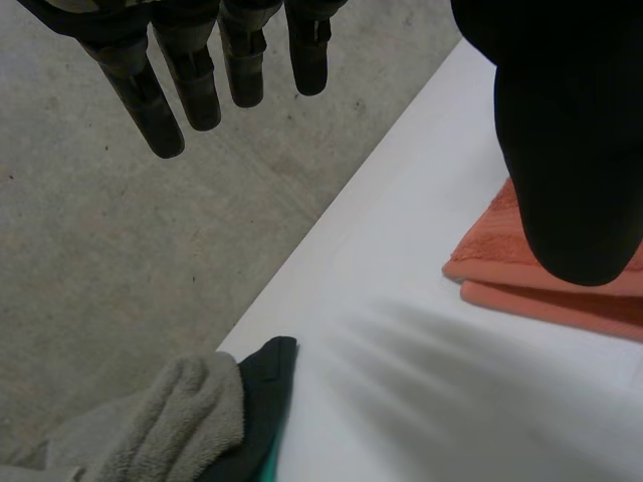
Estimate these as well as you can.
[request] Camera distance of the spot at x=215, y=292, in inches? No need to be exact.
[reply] 25 inches
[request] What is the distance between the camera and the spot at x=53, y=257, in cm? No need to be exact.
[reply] 55 centimetres
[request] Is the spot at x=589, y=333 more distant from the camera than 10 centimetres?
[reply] Yes
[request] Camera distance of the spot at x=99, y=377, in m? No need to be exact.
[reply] 0.58 metres
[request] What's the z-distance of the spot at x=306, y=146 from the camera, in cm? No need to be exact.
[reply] 69 centimetres
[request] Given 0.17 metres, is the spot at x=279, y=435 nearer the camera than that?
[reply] No
